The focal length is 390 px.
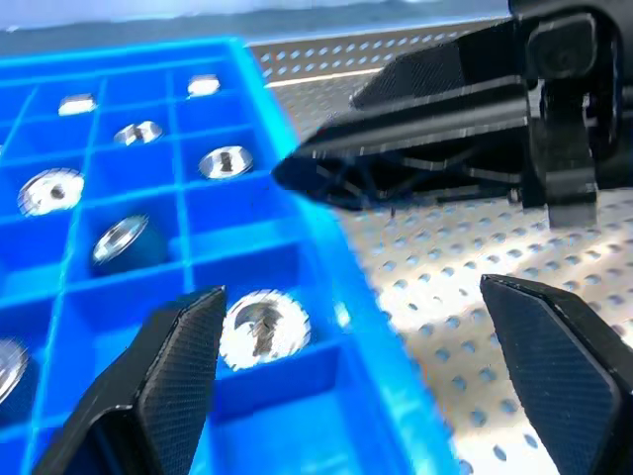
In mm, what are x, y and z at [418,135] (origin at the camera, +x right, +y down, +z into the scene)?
(23, -24, 90)

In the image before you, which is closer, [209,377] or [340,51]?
[209,377]

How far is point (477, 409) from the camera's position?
17.7 centimetres

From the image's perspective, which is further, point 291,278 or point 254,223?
point 254,223

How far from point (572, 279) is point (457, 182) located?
0.19 meters

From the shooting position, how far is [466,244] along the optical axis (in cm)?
25.2

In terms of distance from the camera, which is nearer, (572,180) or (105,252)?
(572,180)

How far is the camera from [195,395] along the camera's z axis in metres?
0.08

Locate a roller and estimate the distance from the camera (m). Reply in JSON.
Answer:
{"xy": [263, 328], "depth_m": 0.169}

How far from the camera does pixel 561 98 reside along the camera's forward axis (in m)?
0.10

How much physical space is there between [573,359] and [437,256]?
178 mm

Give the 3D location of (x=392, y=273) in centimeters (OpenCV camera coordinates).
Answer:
(4.2, 2.1, 23.1)

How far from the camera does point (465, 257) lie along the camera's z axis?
24.4 centimetres

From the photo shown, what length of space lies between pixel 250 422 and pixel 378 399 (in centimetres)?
6.6

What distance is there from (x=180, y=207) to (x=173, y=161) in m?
0.07

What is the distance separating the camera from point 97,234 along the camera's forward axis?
20.6 cm

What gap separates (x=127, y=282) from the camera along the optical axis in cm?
16.6

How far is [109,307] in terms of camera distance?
17.1 cm
